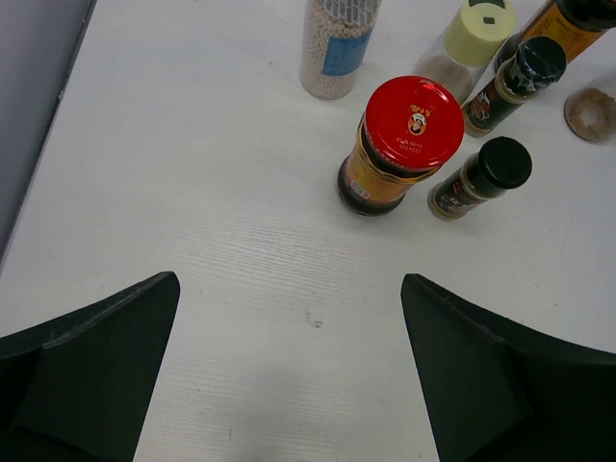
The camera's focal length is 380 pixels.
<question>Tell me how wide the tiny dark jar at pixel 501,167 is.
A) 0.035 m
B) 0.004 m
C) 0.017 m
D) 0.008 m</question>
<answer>A)</answer>
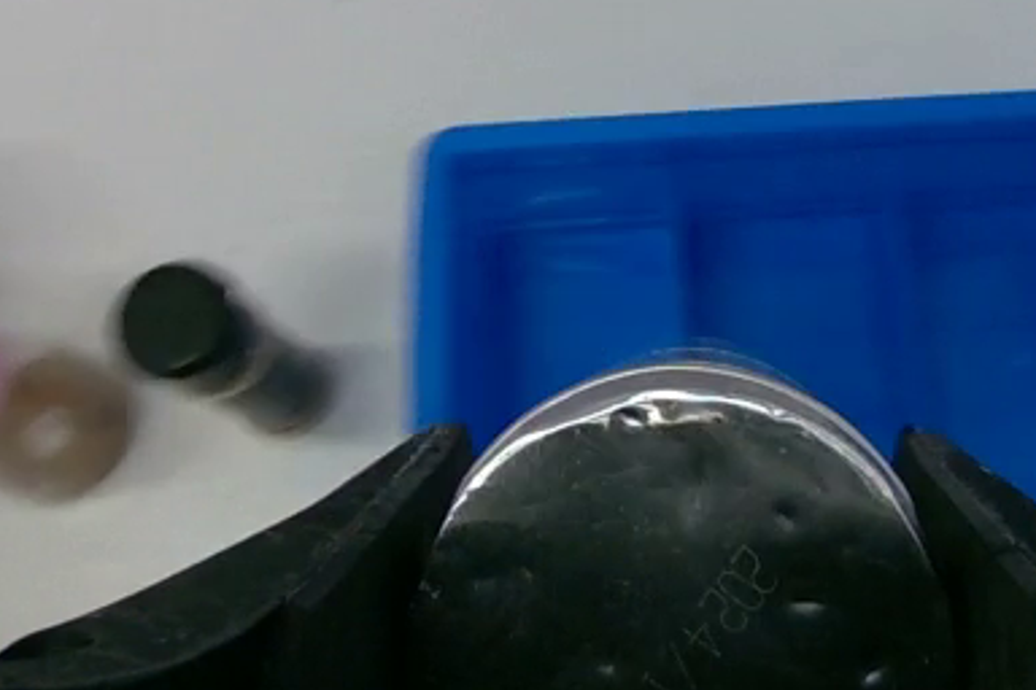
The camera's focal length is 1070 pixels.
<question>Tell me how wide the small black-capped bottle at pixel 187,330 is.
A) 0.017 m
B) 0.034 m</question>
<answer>B)</answer>
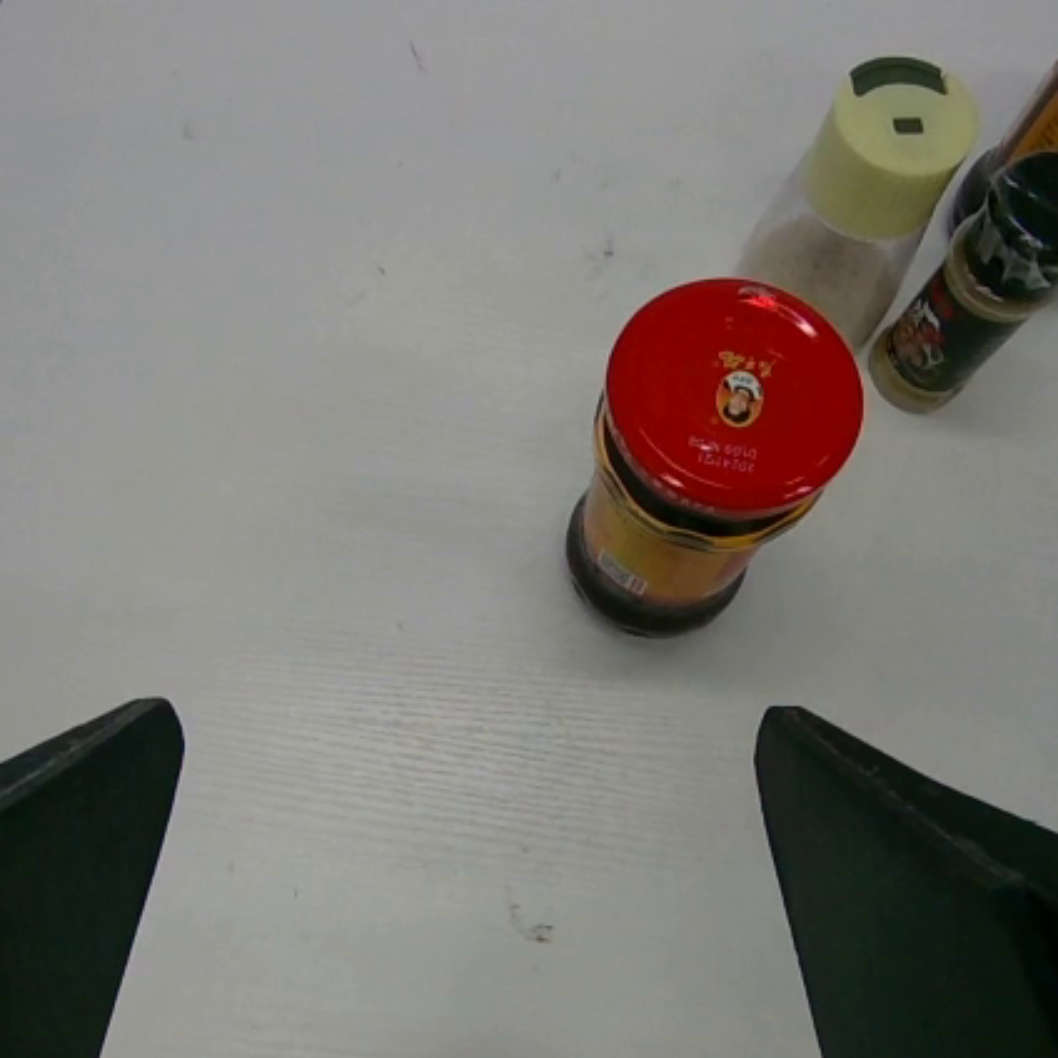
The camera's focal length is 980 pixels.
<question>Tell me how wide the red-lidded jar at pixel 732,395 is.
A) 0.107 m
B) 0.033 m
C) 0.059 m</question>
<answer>C)</answer>
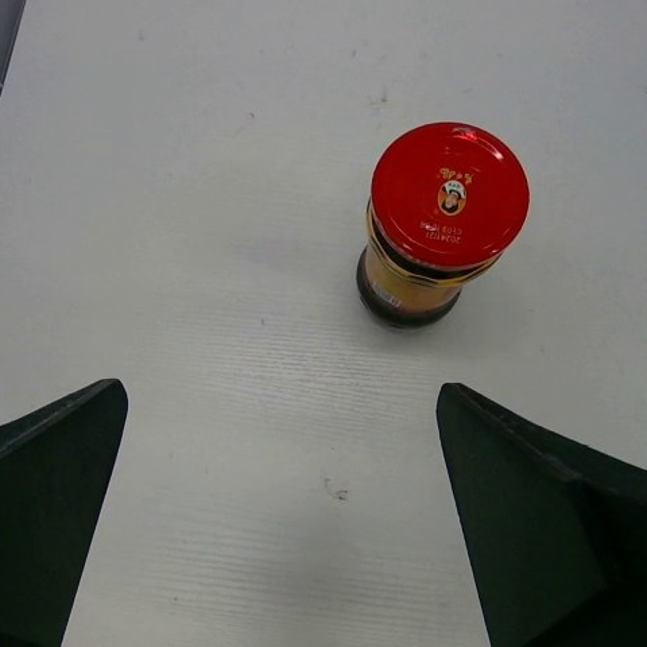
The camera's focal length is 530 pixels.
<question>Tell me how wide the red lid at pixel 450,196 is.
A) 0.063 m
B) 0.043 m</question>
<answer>A)</answer>
